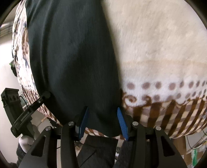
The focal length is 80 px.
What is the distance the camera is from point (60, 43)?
11.9 cm

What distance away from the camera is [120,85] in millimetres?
108

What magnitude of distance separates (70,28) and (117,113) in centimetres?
16.4

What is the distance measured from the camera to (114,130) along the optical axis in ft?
0.472

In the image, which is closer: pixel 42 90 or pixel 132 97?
pixel 132 97

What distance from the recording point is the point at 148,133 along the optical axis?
6.6 centimetres

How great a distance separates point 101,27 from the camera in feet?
0.265

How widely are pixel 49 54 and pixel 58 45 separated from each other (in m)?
0.050

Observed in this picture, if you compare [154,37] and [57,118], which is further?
[57,118]

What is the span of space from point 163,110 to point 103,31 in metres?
0.145

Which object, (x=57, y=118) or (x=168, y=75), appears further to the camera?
(x=57, y=118)

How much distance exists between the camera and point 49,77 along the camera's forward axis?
172mm

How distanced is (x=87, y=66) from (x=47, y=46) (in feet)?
0.467

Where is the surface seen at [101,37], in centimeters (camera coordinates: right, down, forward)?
(-0.2, -6.4, 8.7)

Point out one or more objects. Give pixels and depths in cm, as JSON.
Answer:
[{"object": "blanket", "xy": [161, 51], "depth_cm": 6.5}]

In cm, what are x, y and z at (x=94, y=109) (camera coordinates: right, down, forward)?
(-1.5, 4.0, 13.8)

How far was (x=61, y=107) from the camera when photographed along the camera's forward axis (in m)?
0.186

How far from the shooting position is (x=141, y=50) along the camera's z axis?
0.250 ft
